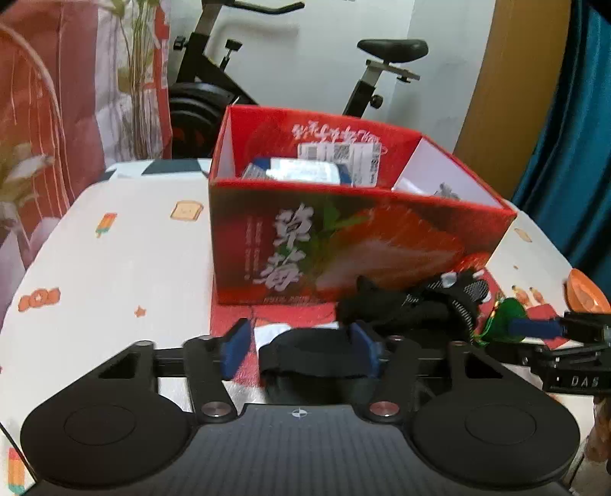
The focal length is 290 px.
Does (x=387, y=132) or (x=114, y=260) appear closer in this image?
(x=114, y=260)

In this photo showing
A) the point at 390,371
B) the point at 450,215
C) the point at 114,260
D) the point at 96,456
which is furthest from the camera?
the point at 114,260

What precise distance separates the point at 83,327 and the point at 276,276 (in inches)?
7.44

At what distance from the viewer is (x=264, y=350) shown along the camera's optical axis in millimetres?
199

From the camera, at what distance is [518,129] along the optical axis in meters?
0.624

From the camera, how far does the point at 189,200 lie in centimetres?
36.8

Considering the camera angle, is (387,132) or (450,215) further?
(387,132)

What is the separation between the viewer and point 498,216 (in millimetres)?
229

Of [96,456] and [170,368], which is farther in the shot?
[170,368]

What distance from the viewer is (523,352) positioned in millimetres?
209

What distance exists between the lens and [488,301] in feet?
1.006

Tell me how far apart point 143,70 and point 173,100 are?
0.975 feet

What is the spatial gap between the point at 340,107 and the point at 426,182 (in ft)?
2.953

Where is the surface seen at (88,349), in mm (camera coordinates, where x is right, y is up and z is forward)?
(-183, -80, 187)

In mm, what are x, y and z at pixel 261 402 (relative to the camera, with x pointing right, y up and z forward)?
(-29, -108, 192)

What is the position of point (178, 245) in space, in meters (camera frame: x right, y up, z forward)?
(-0.136, 0.012, 0.299)

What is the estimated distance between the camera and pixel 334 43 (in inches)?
35.79

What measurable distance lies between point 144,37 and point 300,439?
70.5 cm

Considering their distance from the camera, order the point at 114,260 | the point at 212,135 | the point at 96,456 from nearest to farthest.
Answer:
the point at 96,456
the point at 114,260
the point at 212,135

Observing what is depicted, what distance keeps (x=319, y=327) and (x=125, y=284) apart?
193mm

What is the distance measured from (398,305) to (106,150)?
1.719 ft

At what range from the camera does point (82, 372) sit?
0.170 meters

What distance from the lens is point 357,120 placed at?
0.364 metres
